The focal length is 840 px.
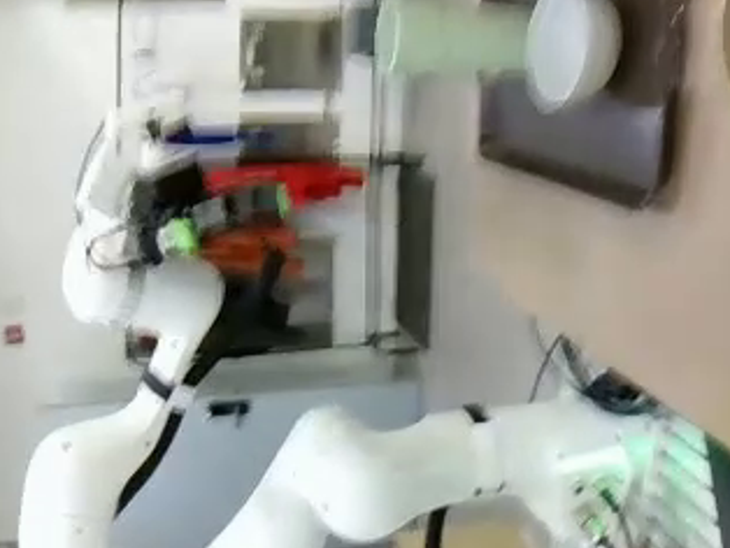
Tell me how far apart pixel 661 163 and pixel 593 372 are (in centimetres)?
42.6

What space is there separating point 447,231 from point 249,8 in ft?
4.90

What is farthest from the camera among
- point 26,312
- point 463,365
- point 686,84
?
point 26,312

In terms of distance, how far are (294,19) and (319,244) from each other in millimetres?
1215

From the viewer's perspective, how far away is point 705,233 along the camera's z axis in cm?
60.1

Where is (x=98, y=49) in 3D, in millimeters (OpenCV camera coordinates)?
(-1316, -1123, 3950)

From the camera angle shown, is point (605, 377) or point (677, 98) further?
point (605, 377)

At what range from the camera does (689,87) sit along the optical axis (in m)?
0.61

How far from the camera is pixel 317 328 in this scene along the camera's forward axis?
4706mm

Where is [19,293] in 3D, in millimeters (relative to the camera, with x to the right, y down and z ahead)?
(-1788, 55, 4139)

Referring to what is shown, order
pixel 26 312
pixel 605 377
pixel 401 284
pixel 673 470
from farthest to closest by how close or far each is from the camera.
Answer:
pixel 401 284 → pixel 26 312 → pixel 605 377 → pixel 673 470

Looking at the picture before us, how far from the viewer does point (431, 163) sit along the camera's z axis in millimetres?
4156

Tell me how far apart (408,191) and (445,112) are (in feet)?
2.32

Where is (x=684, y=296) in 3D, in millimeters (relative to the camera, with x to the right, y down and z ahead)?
(250, 13, 631)

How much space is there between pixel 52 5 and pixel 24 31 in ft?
0.60

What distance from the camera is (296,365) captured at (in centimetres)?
458.7

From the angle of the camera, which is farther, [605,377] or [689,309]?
[605,377]

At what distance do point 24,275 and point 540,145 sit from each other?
378.6cm

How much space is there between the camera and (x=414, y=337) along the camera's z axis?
4527 mm

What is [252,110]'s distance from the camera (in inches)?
165.67

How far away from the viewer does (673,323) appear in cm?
65.0

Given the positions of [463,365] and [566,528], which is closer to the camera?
[566,528]

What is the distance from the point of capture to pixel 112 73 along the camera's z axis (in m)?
3.99
